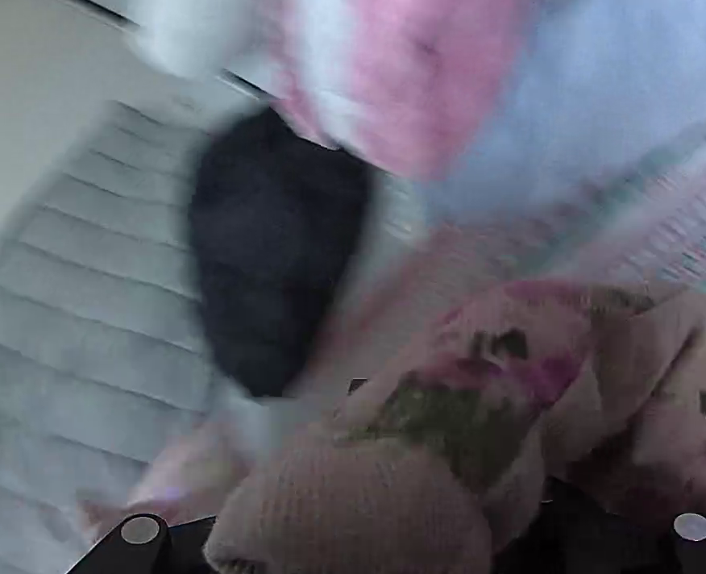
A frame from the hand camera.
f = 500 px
### is the camera less than 300 mm away from the dark bundled garment at x=273, y=255
Answer in JSON.
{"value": false}

### Which sits closer to the camera, pixel x=260, y=212 or the grey plush bed cover at x=48, y=345, in this frame? Answer in JSON.
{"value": "pixel x=260, y=212"}

### I'd like the distance from the camera to pixel x=656, y=245. Report lengths in millimetres. Answer in JSON.
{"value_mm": 280}

### Relative to the camera, is pixel x=65, y=207 farther off than pixel x=152, y=362? Answer in JSON.
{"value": true}

### Is pixel x=592, y=209 further back in the scene than pixel x=633, y=386? Answer in JSON.
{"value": true}

### Camera-to-pixel x=164, y=431 range (millimetres)? Answer in JSON.
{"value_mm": 883}

